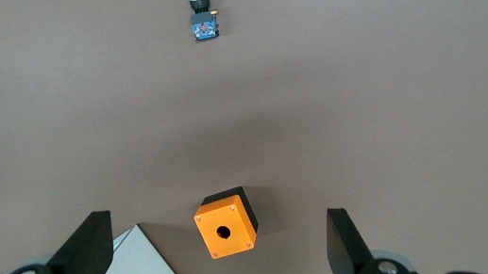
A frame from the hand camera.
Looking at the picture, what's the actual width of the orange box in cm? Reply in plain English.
The orange box is approximately 9.0 centimeters in width.
